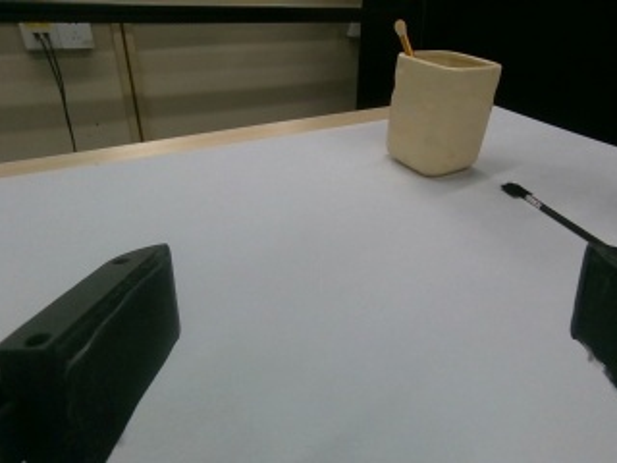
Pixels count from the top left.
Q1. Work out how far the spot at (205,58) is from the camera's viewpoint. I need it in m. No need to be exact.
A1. 1.50m

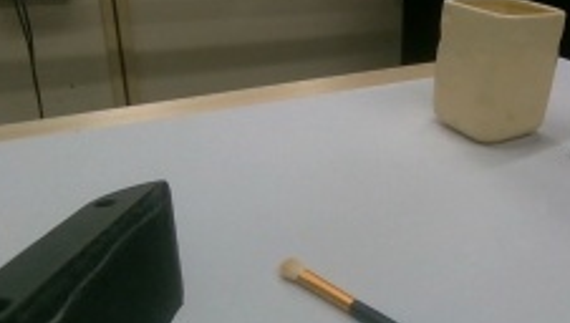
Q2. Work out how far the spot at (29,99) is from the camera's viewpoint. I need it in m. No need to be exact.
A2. 1.48m

